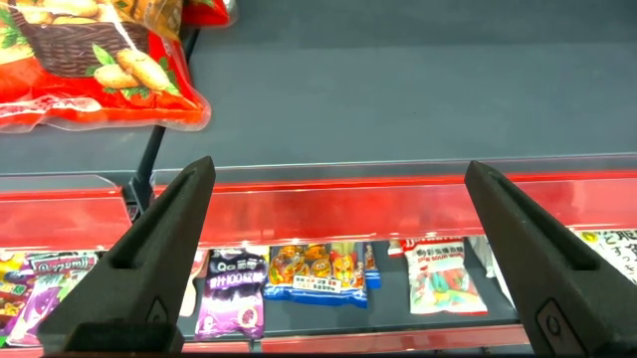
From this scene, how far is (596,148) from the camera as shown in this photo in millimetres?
193

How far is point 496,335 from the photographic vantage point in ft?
1.715

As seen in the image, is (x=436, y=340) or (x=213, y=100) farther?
(x=436, y=340)

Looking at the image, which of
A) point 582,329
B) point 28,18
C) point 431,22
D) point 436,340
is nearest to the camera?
point 582,329

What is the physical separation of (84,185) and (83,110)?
51 millimetres

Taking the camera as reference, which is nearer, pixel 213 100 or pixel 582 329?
pixel 582 329

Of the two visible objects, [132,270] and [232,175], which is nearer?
[132,270]

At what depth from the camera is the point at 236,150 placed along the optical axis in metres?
0.194

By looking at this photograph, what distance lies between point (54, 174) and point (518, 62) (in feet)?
1.057

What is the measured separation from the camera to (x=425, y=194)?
183 mm

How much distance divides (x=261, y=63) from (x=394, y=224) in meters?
0.157

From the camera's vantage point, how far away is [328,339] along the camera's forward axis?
0.519 m

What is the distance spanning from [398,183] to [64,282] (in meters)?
0.669

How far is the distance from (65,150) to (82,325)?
6.92 inches

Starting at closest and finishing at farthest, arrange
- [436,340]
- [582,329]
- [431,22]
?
[582,329] → [431,22] → [436,340]

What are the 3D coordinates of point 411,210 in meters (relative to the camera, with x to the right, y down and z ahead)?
(0.054, 0.016, 0.188)

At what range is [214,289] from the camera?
56.8 cm

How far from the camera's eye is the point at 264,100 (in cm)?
22.2

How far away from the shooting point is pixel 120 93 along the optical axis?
0.650 feet

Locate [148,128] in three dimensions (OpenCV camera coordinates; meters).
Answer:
(-0.106, -0.034, 0.202)

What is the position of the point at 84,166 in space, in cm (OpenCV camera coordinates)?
(-13.5, -1.0, 18.6)

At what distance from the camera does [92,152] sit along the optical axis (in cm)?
19.2

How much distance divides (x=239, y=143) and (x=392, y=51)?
0.146m
